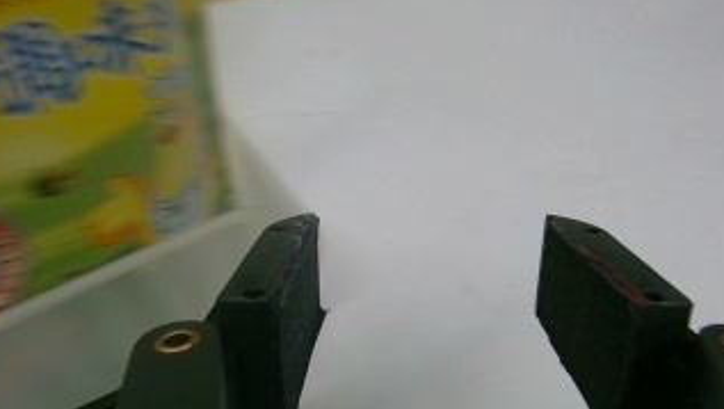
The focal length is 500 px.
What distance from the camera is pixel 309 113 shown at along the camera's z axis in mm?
307

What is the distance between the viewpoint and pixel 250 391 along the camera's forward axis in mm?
74

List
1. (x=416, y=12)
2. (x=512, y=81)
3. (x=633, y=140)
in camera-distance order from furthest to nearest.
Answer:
(x=416, y=12)
(x=512, y=81)
(x=633, y=140)

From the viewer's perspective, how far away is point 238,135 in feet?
0.957

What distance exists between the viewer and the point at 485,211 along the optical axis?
0.810 feet

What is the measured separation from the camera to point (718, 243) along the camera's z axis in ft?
0.753

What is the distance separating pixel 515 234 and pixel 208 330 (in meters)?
0.191

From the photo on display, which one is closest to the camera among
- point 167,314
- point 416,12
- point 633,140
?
point 167,314

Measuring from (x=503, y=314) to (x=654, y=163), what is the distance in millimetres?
141

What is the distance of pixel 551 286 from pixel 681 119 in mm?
265

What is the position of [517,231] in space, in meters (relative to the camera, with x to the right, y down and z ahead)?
(0.075, 0.013, 0.237)

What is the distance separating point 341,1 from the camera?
0.415 m

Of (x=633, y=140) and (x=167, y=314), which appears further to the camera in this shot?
(x=633, y=140)

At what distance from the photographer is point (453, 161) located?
27.4cm

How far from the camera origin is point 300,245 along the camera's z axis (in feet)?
0.300

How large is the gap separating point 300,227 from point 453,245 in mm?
145

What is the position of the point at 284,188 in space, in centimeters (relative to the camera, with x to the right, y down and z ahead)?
(-4.0, -0.8, 26.0)

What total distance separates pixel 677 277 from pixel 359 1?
31.7 cm

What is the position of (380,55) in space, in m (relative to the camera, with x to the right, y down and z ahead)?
(0.013, -0.104, 0.353)

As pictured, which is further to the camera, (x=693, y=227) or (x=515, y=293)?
(x=693, y=227)

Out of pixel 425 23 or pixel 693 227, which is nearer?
pixel 693 227

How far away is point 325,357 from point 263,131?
15.0cm

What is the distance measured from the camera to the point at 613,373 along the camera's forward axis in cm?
7.4
